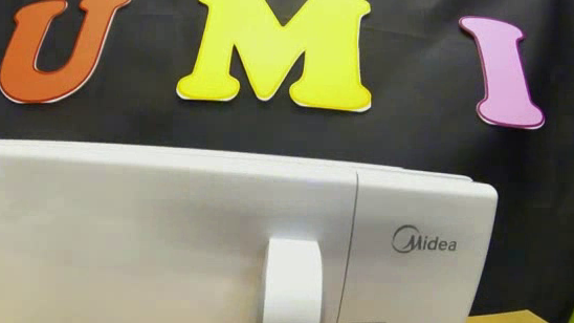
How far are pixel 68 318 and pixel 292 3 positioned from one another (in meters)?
0.63

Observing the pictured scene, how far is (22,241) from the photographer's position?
11.4cm

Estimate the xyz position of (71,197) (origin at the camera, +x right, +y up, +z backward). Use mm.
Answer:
(-88, -14, -115)

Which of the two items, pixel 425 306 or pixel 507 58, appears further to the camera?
pixel 507 58

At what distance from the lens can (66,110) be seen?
514 millimetres

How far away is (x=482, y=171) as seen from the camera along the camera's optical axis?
0.53 meters

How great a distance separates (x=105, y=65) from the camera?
533 millimetres

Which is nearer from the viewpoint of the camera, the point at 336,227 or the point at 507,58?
the point at 336,227

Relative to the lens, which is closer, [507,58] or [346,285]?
[346,285]

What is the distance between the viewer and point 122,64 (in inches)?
21.14

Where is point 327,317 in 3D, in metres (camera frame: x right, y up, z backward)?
(0.017, -0.072, -0.123)

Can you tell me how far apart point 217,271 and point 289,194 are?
0.143ft

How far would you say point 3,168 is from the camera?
0.370 ft

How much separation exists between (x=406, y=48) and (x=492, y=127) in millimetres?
227

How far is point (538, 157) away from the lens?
20.92 inches

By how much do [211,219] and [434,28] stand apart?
0.63 meters

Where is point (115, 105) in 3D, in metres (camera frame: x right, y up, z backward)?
(-0.299, 0.119, -0.529)

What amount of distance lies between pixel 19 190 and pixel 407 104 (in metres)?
0.55

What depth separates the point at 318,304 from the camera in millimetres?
102

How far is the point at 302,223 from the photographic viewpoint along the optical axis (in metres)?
0.12

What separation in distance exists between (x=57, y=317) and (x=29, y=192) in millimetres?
69
